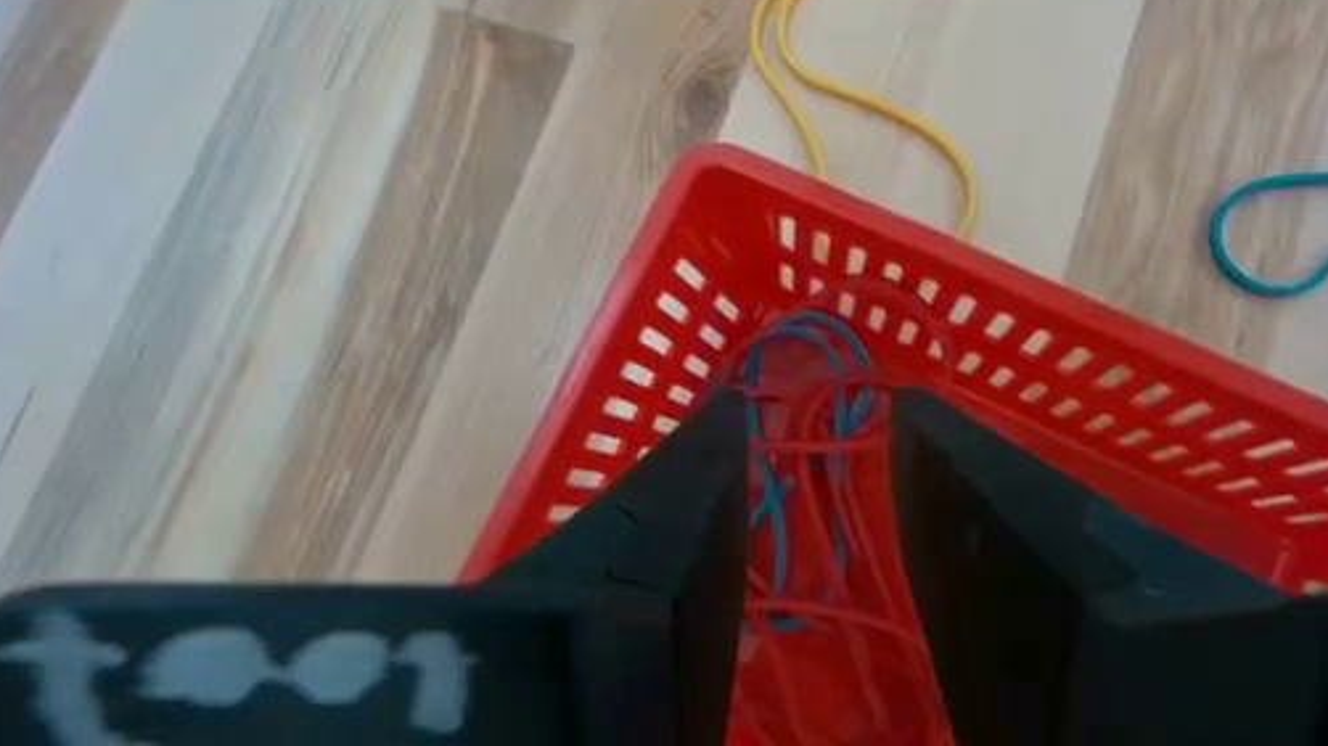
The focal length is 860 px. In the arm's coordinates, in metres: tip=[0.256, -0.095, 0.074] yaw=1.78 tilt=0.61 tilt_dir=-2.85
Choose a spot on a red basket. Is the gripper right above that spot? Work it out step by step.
Red basket: at (1305, 493)
Spot straight below the gripper: (817, 460)
Offset right in the image ≈ 0.089 m
Offset up in the image ≈ -0.008 m
Image right, in the arm's axes = (cos(yaw), sin(yaw)) = (cos(1.78), sin(1.78)) = (-0.208, 0.978)
Image up, in the arm's axes = (-sin(yaw), cos(yaw)) = (-0.978, -0.208)
Move = offset right × image right + offset up × image up = 0.089 × (-0.208, 0.978) + (-0.008) × (-0.978, -0.208) = (-0.011, 0.089) m
Target = tip + move = (0.256, -0.095) + (-0.011, 0.089) = (0.245, -0.006) m
Distance to move = √((-0.011)² + 0.089²) = 0.090 m
Lined up (within 0.02 m)? 0.090 ≥ 0.02, so no
